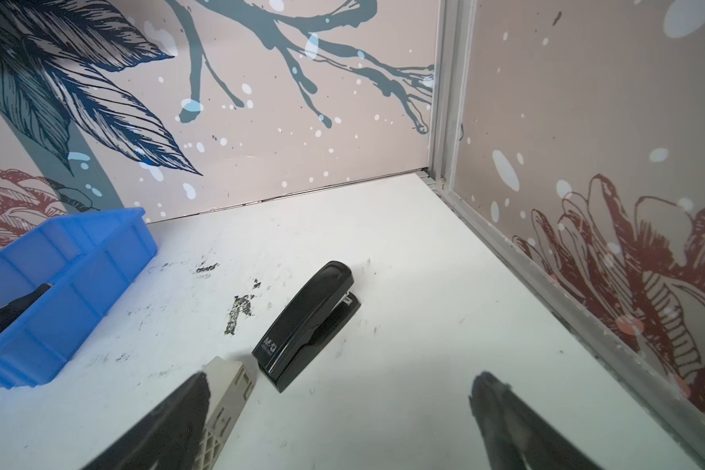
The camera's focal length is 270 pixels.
> how far do the fingers have to go forward to get to the black stapler
(1) 19.2 cm
(2) 9.5 cm
(3) 38.6 cm
2
> How much lateral travel brings the tool tip in line with the black stapler?
(1) left: 2.6 cm
(2) right: 2.6 cm
1
